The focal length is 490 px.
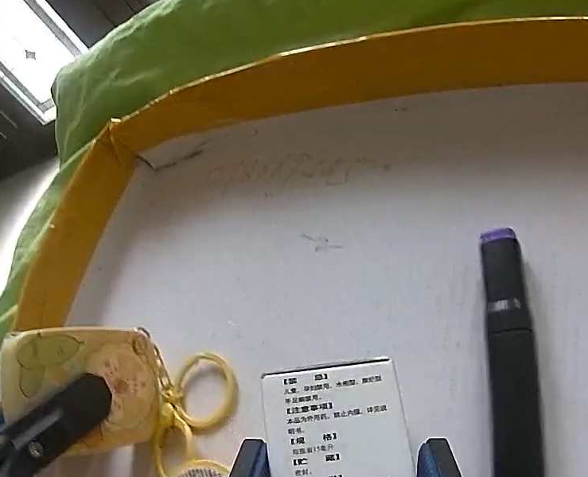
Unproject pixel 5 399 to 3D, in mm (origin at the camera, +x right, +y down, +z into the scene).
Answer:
(-96, 47, 133)

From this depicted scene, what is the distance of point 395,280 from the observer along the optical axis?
6.58 inches

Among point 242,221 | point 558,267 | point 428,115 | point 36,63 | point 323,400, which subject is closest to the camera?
point 323,400

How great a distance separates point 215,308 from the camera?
0.200 m

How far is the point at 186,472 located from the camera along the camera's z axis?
0.129 meters

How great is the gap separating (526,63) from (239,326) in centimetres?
15.4

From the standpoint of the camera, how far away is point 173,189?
26.0cm

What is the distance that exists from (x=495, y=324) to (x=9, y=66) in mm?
1809

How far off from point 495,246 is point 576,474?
7.3 cm

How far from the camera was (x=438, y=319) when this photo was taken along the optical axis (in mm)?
152

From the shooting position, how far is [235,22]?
28.7 cm

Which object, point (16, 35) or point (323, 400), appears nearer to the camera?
point (323, 400)

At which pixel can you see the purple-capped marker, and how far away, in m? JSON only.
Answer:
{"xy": [507, 367], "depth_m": 0.122}

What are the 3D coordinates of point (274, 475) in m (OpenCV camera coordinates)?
(-0.005, 0.053, 0.102)

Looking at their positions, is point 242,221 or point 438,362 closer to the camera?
point 438,362

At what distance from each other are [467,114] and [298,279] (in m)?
0.096

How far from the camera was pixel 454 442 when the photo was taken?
0.128 m

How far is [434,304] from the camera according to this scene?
155mm
